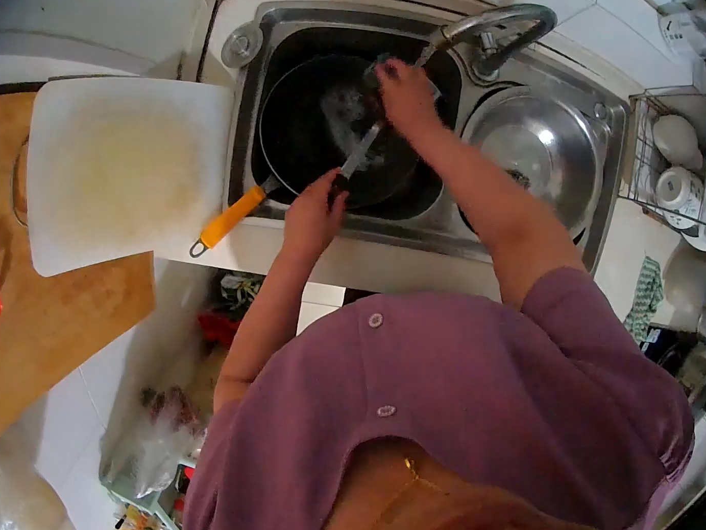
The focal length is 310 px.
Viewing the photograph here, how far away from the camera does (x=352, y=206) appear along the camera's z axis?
679 millimetres

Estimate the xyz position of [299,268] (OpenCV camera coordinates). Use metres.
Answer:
(-0.069, 0.003, 0.399)

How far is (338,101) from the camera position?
25.61 inches

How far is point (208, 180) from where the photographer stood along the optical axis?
18.52 inches

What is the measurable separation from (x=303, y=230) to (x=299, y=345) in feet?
0.540

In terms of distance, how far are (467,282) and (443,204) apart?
0.153 m

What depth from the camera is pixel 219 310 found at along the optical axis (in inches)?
45.38

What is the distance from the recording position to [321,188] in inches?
16.29

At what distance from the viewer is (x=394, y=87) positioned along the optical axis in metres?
0.412

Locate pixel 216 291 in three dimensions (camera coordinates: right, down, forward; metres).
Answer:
(-0.517, 0.092, 1.100)

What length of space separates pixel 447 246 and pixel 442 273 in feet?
0.170

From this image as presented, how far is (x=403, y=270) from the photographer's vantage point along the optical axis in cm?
49.5

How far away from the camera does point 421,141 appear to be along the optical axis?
0.406 m

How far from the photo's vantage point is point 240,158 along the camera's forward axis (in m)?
0.512

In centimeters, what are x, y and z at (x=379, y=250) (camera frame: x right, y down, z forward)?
(4.4, -2.4, 51.4)
